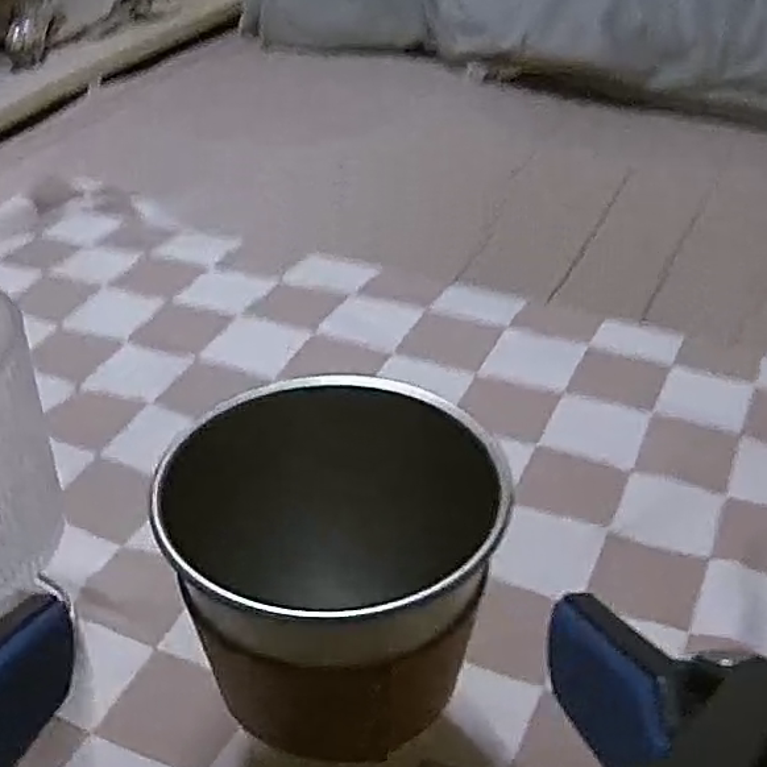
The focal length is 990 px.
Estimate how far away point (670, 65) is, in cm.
90.4
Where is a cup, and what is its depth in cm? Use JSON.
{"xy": [331, 519], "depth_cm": 26.0}
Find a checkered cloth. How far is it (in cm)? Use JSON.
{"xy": [755, 501], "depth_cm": 35.9}
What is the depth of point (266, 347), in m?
0.46
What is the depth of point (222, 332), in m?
0.47
